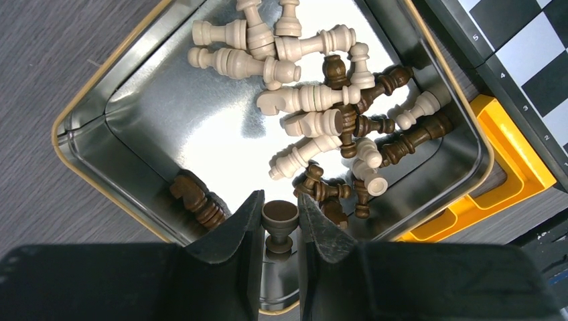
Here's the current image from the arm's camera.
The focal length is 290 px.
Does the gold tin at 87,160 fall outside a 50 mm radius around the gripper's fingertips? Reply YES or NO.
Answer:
YES
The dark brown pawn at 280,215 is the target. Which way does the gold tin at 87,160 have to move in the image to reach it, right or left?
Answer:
right
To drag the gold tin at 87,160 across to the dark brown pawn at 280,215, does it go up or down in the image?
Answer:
down
